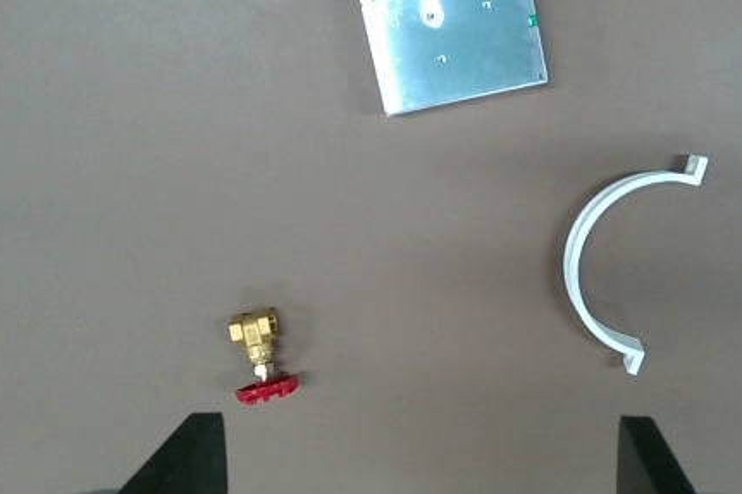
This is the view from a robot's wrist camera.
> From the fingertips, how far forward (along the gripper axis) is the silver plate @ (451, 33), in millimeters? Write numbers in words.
Three hundred sixty-four millimetres.
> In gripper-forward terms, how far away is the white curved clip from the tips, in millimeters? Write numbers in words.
Four hundred ten millimetres.
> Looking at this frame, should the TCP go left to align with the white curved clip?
No.
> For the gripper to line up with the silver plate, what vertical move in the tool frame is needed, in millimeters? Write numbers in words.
Up one hundred fifty-nine millimetres.
